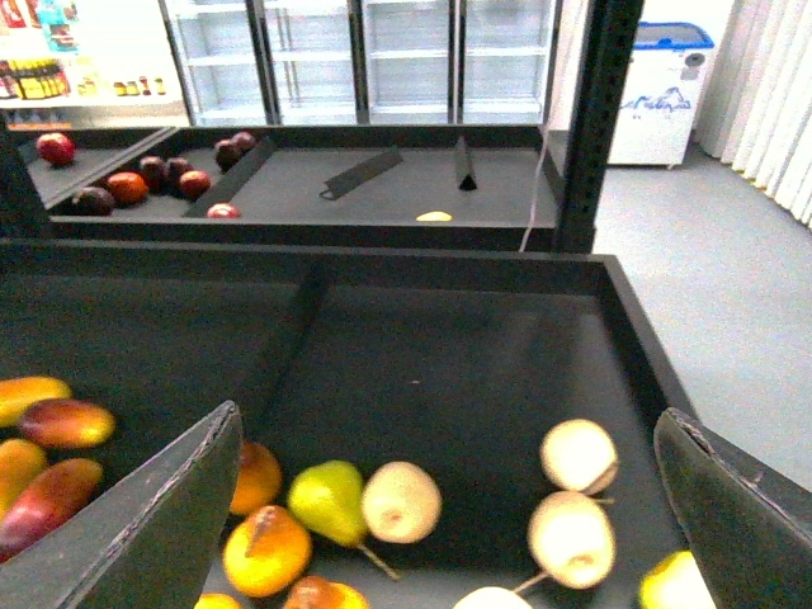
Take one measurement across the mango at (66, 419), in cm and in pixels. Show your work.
Actual span ≈ 6.1 cm
Edges: (66, 399), (66, 448)
Span in the image = 448 - 399 = 49 px
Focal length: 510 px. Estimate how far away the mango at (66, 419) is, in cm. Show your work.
Depth = focal length · actual span / span in the image = 510 · 6.1 / 49 = 63.5 cm
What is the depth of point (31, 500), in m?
0.49
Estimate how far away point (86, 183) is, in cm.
126.2
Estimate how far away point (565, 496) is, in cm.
48.3
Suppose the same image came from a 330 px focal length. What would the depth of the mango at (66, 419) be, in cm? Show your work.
Depth = focal length · actual span / span in the image = 330 · 6.1 / 49 = 41.1 cm
